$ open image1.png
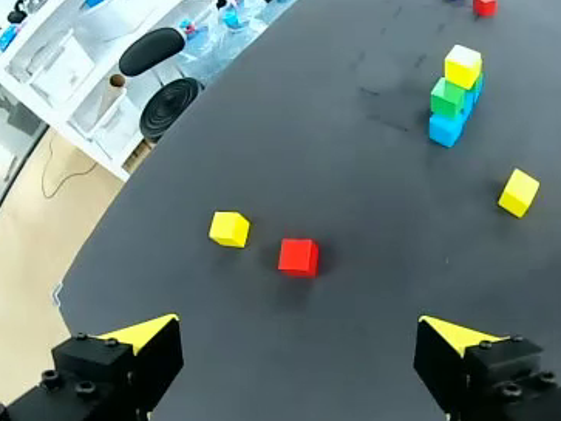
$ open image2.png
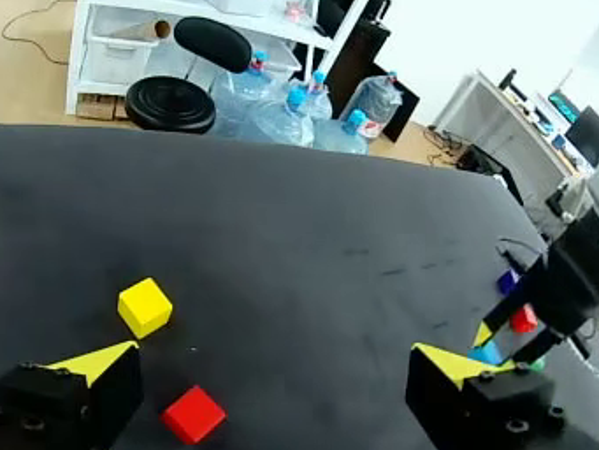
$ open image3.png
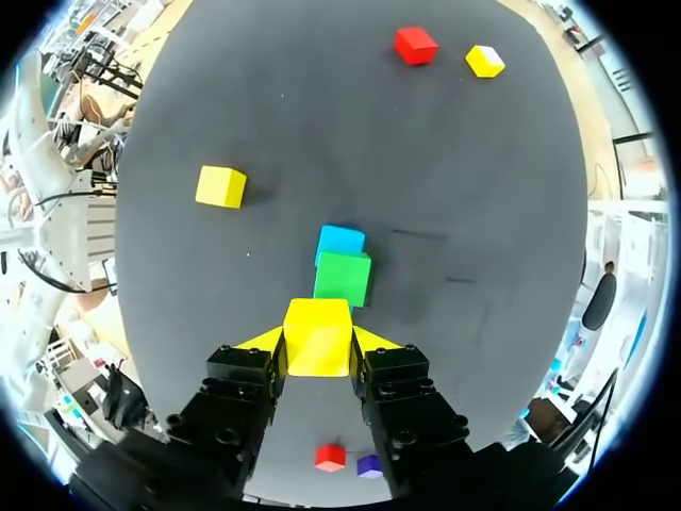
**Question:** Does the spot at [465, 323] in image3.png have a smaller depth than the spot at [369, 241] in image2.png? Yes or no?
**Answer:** Yes.

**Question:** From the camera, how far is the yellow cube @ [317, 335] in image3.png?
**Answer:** 9.3 centimetres.

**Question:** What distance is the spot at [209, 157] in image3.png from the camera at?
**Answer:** 18.6 centimetres.

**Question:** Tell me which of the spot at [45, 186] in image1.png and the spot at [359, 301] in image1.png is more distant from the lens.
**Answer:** The spot at [45, 186] in image1.png.

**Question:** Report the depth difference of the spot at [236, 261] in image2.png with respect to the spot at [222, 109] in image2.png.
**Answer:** -104.4 centimetres.

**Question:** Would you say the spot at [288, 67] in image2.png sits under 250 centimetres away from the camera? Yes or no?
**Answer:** Yes.

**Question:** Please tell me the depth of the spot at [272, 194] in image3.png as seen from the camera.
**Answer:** 18.5 centimetres.

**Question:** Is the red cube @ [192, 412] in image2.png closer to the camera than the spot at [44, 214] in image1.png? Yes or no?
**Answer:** Yes.

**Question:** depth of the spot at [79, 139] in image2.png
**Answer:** 34.8 centimetres.

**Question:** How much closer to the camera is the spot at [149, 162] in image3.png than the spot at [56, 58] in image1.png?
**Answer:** 83.6 centimetres.

